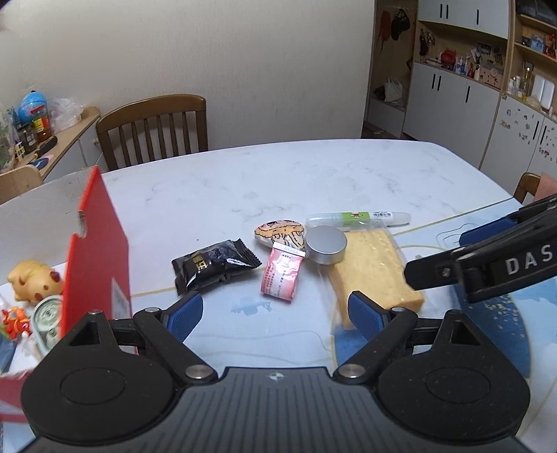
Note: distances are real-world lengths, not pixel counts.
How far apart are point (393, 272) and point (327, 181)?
0.207 meters

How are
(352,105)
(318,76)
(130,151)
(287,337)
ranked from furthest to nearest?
(352,105), (318,76), (130,151), (287,337)

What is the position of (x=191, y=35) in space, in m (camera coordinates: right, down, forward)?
(-0.329, -0.774, 0.771)

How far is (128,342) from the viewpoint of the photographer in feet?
0.274

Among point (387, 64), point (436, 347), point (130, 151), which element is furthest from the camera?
point (387, 64)

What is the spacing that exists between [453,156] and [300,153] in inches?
16.22

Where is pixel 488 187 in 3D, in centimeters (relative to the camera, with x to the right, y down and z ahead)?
(46.9, -9.7, 42.5)

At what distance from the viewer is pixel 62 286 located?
206 mm

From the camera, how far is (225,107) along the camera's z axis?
40.27 inches

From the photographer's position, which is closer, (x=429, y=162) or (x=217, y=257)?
(x=217, y=257)

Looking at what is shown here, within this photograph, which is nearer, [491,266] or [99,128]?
[491,266]

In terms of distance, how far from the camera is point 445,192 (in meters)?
0.390

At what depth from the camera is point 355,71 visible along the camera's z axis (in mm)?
1089

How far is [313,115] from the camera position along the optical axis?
118.5 cm

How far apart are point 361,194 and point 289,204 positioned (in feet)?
0.371

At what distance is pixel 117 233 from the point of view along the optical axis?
0.796 feet

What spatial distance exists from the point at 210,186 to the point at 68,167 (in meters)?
0.512

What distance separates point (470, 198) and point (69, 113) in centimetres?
123.9

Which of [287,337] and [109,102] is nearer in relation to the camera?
[287,337]

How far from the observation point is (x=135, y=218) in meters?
0.323

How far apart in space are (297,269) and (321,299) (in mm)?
40

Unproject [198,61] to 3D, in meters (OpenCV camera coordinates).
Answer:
(-0.309, -0.685, 0.855)

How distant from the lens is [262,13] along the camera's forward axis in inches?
31.31
